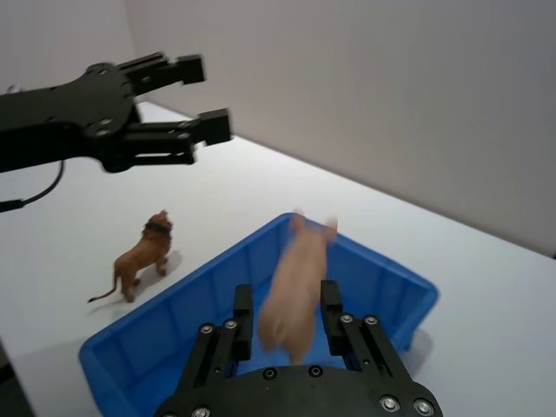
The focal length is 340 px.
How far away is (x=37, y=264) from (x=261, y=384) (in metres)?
0.437

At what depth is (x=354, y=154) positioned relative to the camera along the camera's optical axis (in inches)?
21.96

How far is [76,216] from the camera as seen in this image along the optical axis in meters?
0.510

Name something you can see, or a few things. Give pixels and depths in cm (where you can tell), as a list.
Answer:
- white table (261, 178): 58.4 cm
- brown doll (143, 259): 37.3 cm
- open blue box (382, 267): 31.6 cm
- pink pig (300, 300)

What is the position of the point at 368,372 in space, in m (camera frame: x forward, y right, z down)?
(0.120, 0.033, 0.058)

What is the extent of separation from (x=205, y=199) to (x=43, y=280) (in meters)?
0.238

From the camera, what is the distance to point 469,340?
1.080 ft

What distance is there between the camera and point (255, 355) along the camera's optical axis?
31.7 centimetres

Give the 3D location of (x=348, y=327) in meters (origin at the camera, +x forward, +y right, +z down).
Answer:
(0.142, 0.030, 0.050)

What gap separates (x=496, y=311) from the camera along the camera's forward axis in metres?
0.356

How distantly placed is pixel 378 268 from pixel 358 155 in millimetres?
276

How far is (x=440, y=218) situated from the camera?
0.480 m

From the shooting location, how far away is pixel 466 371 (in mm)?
303

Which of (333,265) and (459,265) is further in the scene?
(459,265)

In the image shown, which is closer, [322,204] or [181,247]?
[181,247]

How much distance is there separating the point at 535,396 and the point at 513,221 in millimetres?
224

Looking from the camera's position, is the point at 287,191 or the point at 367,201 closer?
the point at 367,201

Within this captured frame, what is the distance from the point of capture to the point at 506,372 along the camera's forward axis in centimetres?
30.3
